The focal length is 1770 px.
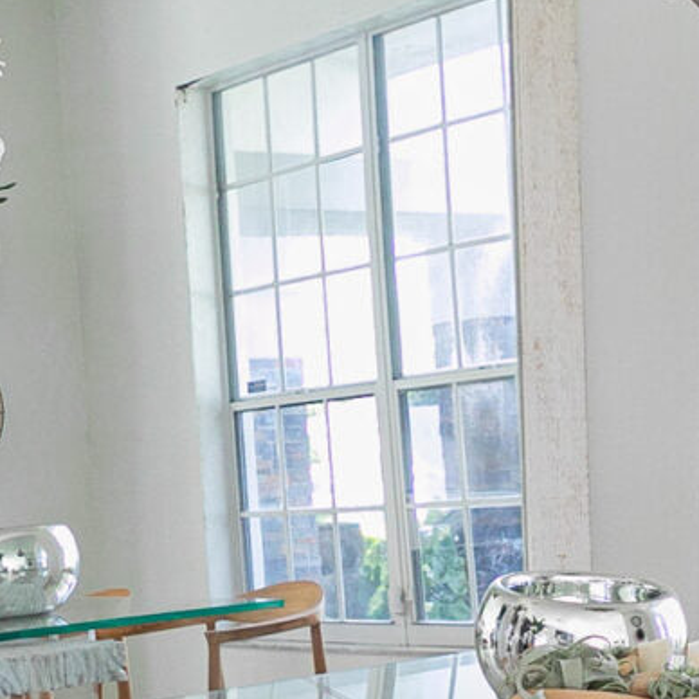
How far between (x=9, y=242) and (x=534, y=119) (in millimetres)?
1444

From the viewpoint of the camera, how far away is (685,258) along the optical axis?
4740 millimetres

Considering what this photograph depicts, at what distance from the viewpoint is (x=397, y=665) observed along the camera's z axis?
3.32 m

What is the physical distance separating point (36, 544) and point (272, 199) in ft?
3.04

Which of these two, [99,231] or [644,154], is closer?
[99,231]

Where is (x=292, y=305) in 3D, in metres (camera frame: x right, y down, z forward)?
(-0.13, -0.10, 3.92)

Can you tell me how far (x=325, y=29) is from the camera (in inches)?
157

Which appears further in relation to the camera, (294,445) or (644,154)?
(644,154)

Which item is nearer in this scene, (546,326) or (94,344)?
(94,344)

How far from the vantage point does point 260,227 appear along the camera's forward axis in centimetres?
388

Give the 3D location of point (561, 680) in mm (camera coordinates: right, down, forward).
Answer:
(313, 489, 2620)

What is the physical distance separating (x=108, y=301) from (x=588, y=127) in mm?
1492

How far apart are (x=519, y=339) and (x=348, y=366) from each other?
0.52 m

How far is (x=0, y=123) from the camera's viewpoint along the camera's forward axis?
138 inches

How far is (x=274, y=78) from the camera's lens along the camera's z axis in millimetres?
3893

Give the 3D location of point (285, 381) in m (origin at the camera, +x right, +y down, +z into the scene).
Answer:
(-0.14, 0.07, 3.92)

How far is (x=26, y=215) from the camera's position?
11.6ft

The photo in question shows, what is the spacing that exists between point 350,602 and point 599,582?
1096mm

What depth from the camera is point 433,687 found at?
312 centimetres

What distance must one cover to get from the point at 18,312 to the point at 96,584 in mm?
578

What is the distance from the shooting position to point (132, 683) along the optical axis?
365cm
